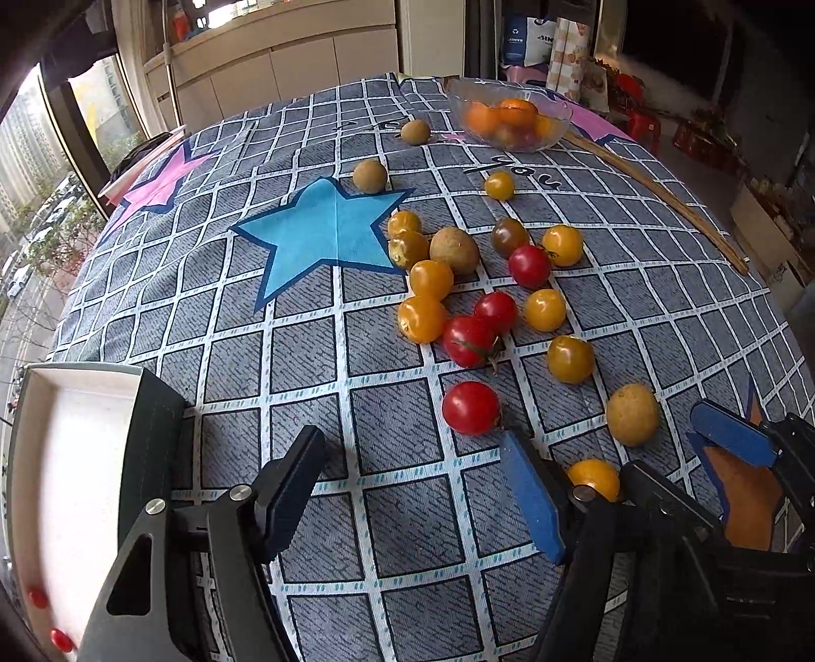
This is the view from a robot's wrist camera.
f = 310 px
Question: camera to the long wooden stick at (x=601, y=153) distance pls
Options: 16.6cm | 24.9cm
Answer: 24.9cm

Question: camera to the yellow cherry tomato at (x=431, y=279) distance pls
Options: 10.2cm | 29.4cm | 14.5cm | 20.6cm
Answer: 14.5cm

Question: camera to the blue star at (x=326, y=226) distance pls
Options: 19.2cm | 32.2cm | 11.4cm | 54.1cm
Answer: 19.2cm

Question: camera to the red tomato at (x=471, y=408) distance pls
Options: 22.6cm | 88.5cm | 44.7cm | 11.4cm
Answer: 11.4cm

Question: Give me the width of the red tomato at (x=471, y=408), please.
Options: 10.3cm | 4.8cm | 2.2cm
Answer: 2.2cm

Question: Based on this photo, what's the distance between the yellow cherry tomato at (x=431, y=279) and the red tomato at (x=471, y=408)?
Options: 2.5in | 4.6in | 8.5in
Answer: 2.5in

